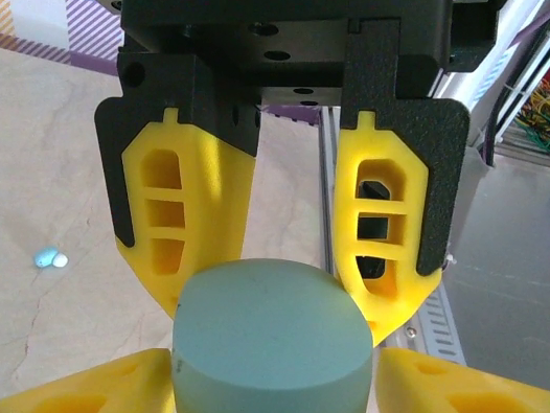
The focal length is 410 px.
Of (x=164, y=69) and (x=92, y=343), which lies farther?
(x=92, y=343)

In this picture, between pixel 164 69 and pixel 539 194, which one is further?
pixel 539 194

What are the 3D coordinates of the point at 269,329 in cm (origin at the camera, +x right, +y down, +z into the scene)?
(-0.1, 2.3, 7.6)

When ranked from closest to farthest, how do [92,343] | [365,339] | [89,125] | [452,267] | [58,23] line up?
[365,339]
[92,343]
[452,267]
[89,125]
[58,23]

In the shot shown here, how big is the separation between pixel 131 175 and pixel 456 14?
8.9 cm

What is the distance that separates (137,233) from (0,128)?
48.8cm

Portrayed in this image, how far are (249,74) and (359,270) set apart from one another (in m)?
0.07

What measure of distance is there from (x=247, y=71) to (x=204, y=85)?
0.082 feet

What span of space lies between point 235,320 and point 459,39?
8.5 centimetres

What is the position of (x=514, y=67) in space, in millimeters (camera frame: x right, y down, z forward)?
(384, -222, 658)

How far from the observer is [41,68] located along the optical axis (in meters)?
0.60

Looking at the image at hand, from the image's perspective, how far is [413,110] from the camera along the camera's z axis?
83 mm

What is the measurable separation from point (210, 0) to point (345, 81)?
0.03 metres

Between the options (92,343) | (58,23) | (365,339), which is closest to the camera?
(365,339)

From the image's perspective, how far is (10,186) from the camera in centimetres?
42.0

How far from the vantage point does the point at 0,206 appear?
39.8cm

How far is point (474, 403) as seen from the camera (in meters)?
0.07

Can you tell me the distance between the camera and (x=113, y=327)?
33.4 cm

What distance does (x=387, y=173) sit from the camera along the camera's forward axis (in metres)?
0.09

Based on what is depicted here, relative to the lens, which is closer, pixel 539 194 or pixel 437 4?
pixel 437 4

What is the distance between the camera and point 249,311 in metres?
0.08

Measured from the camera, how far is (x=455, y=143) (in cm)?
8.3

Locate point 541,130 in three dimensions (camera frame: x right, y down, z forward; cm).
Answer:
(54.4, -15.6, 83.8)
